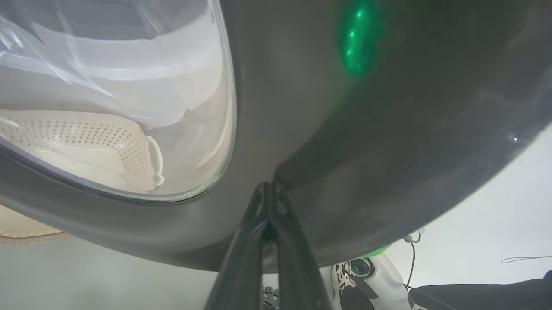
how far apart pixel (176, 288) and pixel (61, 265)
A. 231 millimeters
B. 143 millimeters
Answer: A.
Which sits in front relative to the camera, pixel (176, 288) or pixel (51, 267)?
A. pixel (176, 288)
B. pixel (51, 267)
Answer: B.
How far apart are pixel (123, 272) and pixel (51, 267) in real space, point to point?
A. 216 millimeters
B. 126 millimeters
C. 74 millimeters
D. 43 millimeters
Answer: B.
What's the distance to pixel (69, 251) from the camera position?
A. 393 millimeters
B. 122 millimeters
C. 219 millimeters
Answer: A.
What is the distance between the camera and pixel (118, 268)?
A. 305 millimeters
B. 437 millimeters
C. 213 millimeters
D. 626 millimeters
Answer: B.
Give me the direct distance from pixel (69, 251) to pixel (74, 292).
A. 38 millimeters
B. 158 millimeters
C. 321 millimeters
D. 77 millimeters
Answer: D.
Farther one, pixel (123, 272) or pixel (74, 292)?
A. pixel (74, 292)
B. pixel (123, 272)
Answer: B.
